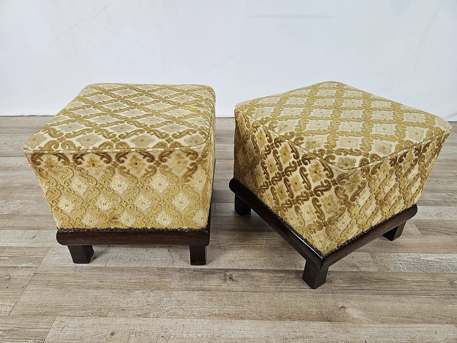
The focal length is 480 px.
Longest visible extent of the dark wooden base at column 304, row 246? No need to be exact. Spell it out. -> forty-four centimetres
